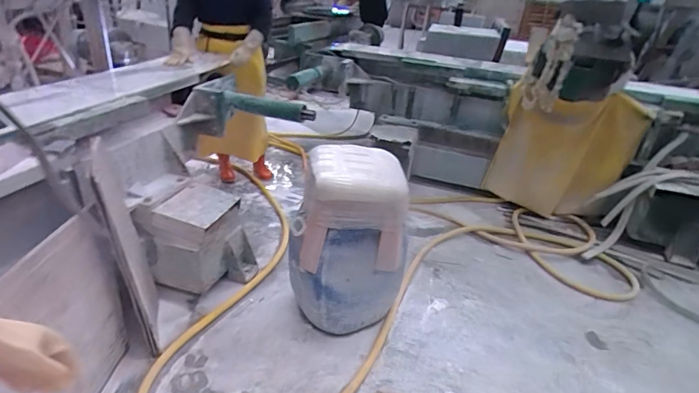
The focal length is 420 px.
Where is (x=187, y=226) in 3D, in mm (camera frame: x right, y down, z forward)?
(-595, 110, 1530)

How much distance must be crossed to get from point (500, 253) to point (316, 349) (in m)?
1.132

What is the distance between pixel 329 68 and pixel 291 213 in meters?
0.919

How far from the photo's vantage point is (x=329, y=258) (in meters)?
1.384

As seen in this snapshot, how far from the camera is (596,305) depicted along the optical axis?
1.870 metres

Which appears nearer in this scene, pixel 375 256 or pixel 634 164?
pixel 375 256

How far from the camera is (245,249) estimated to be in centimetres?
183.9

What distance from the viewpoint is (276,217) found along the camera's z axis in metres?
2.384

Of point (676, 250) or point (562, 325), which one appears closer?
point (562, 325)

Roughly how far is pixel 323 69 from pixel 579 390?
2086 mm

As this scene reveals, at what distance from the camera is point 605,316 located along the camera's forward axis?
71.03 inches

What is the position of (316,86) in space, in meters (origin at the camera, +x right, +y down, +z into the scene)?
(-0.220, -0.735, 2.781)

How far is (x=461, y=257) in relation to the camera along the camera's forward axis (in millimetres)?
2114

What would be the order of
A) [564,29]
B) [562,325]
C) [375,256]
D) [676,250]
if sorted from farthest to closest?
[676,250]
[564,29]
[562,325]
[375,256]

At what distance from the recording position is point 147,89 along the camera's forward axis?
177.6 centimetres

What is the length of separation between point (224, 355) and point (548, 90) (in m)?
1.886

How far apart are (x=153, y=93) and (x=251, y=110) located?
1.408 ft

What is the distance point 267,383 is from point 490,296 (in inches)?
41.33

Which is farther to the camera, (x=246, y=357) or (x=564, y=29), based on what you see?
(x=564, y=29)

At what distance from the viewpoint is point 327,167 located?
1385mm

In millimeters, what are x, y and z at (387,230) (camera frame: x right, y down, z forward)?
(127, 112, 1381)

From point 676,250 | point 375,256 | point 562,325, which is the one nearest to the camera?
point 375,256

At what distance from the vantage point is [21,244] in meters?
1.162
